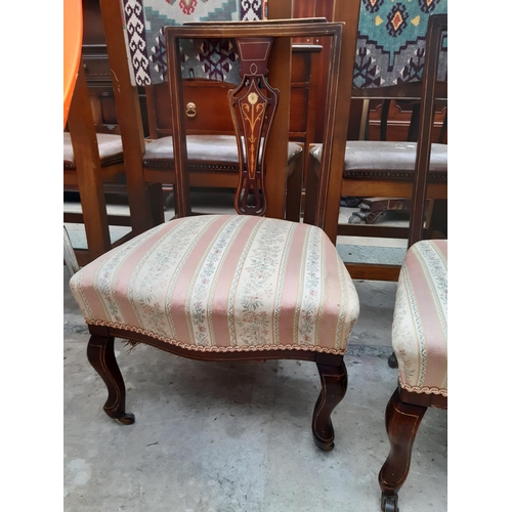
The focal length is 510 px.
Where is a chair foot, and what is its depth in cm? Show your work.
Position in the image: (399, 448)
Edges: (387, 511), (399, 388)
Span in pixels = √((399 − 387)² + (511 − 388)²) = 124 px
Physical span ≈ 23.0 cm
Depth = focal length × physical span / span in pixels = 510 × 23.0 / 124 = 94.6 cm
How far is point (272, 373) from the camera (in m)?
1.411
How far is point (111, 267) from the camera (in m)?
1.055
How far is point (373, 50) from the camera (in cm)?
134.7
